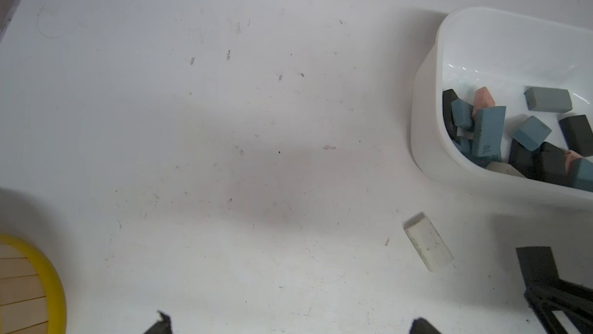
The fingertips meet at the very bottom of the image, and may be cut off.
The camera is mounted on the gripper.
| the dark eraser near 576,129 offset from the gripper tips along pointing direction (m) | 0.210 |
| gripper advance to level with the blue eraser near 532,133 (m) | 0.191 |
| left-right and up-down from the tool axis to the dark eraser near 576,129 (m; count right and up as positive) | [+0.320, +0.022] |
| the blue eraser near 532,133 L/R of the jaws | right |
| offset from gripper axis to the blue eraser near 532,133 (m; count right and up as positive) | [+0.255, +0.022] |
